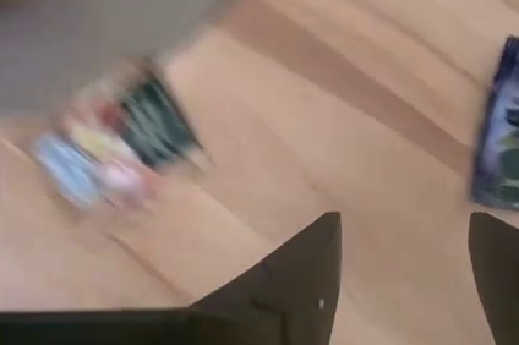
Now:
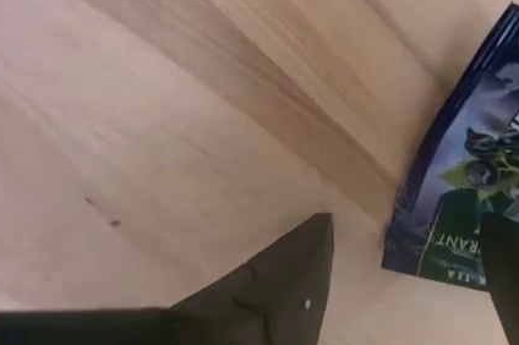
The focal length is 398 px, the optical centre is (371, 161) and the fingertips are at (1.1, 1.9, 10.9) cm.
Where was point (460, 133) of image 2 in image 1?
[501, 112]
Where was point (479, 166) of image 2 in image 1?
[518, 132]
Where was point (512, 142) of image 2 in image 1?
out of view
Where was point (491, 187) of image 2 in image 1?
out of view
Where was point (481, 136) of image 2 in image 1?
[513, 110]
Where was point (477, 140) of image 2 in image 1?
[511, 113]
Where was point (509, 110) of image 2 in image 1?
out of view
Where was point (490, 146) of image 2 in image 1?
out of view
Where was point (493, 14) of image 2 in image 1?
[501, 44]
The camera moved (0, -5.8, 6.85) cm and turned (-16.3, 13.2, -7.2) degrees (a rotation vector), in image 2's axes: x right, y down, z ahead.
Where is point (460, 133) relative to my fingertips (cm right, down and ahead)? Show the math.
In image 1: (501, 112)
Lens distortion: small
Without the rotation = (501, 112) rotated by (16.3, -13.2, 7.2) degrees = (423, 7)
Parallax in y = 7 - 133 = -126 px
Pixels from centre = 7 - 161 = -154 px
Depth = (focal length * move down - pixels from centre * move ahead) / parallax = (398 * (-5.8) - (-154) * 6.85) / (-126) = (-2308.4 - (-1054.9)) / (-126) = -1253.5 / (-126) = 9.9 cm
Right of the camera = (x - centre x) * depth / focal length = (460 - 371) * 9.9 / 398 = 2.2 cm
Down from the camera = (y - centre y) * depth / focal length = (133 - 161) * 9.9 / 398 = -0.7 cm
Offset = (right, down, depth) - fingertips = (2.2, -0.7, 9.9) - (1.1, 1.9, 10.9) = (1.1, -2.6, -1.0) cm
Between the fingers? no
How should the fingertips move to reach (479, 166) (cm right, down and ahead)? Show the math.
In image 1: (518, 132)
Lens distortion: small
Without the rotation = (518, 132) rotated by (16.3, -13.2, 7.2) degrees = (435, 31)
Parallax in y = 31 - 166 = -135 px
Pixels from centre = 31 - 161 = -130 px
Depth = (focal length * move down - pixels from centre * move ahead) / parallax = (398 * (-5.8) - (-130) * 6.85) / (-135) = (-2308.4 - (-890.5)) / (-135) = -1417.9 / (-135) = 10.5 cm
Right of the camera = (x - centre x) * depth / focal length = (479 - 371) * 10.5 / 398 = 2.8 cm
Down from the camera = (y - centre y) * depth / focal length = (166 - 161) * 10.5 / 398 = 0.1 cm
Offset = (right, down, depth) - fingertips = (2.8, 0.1, 10.5) - (1.1, 1.9, 10.9) = (1.7, -1.8, -0.4) cm
Between the fingers? maybe
